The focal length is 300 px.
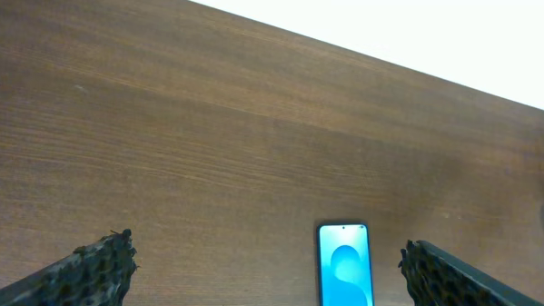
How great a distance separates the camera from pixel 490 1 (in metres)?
0.376

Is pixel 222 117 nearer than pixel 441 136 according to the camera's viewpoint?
Yes

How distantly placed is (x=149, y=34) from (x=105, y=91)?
0.098 metres

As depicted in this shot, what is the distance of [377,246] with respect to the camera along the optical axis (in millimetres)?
424

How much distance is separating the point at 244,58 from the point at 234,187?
7.42 inches

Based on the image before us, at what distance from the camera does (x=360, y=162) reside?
448 mm

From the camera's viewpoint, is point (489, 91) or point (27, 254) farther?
point (489, 91)

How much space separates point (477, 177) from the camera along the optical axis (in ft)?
1.691

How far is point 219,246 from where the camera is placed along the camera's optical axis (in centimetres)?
35.8

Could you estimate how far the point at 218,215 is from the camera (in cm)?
36.7

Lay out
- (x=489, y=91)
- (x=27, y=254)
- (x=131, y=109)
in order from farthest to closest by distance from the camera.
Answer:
(x=489, y=91) > (x=131, y=109) > (x=27, y=254)

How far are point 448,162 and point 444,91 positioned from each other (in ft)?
0.451

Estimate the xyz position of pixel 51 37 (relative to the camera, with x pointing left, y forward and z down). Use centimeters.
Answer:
(26.8, 35.5, -14.0)

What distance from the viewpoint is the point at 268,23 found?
0.455 meters

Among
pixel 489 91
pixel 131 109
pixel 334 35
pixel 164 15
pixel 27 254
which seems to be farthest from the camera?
pixel 489 91

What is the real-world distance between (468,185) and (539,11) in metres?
0.274

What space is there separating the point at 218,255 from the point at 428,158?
372 mm

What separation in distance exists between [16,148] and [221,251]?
9.91 inches

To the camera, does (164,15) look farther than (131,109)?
Yes

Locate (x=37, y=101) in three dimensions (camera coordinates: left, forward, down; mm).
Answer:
(268, 335, -59)

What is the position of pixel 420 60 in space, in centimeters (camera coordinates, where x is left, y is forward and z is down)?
(-26.0, 50.7, -16.2)

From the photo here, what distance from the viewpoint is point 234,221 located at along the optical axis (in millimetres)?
371

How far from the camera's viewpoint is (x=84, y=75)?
356 millimetres
